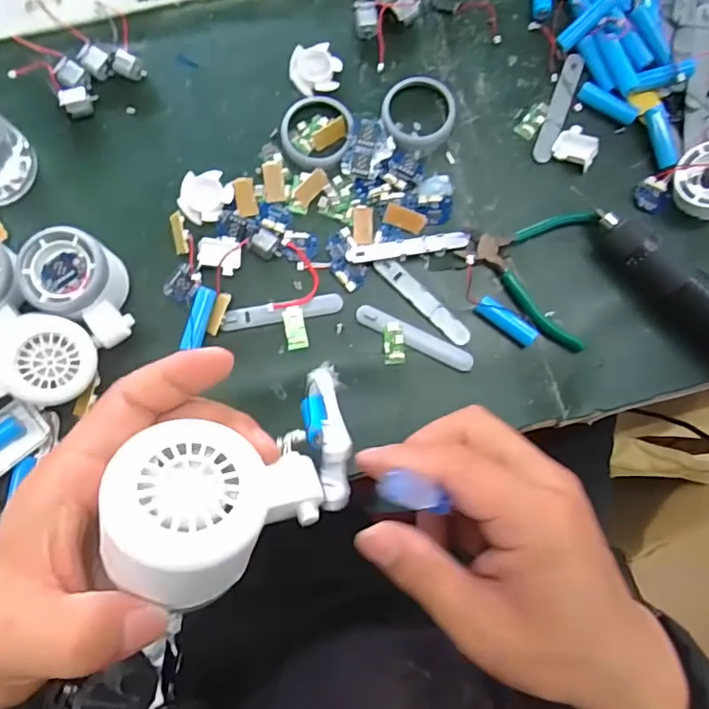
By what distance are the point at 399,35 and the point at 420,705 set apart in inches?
19.17

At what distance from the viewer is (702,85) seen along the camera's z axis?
17.04 inches

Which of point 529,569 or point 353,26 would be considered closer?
point 529,569

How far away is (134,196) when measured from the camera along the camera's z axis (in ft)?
1.406

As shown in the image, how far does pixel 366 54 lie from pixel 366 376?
26.5cm

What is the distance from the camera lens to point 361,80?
1.447 ft

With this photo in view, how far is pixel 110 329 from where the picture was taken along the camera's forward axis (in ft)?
1.251

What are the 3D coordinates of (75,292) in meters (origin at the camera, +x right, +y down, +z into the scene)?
(-0.188, -0.042, 0.363)

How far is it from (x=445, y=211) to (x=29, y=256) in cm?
30.1

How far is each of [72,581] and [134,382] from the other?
7.8 centimetres

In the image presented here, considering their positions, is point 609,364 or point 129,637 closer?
point 129,637

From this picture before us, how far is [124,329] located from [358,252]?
0.592 feet

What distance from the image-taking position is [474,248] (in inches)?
16.44

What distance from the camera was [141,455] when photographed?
0.635 ft

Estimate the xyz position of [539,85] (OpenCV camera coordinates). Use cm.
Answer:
(15.2, -22.0, 44.1)

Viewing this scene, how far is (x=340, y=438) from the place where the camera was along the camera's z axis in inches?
11.45

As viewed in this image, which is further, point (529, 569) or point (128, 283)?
point (128, 283)

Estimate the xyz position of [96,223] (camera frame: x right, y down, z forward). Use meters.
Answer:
(-0.203, -0.104, 0.424)

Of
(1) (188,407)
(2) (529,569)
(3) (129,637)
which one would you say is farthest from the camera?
(1) (188,407)

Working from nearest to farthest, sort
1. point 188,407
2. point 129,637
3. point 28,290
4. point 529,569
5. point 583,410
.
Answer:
point 129,637 < point 529,569 < point 188,407 < point 28,290 < point 583,410

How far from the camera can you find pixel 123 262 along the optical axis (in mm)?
416

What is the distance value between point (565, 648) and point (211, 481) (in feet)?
0.501

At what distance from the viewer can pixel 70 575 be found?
0.668 feet
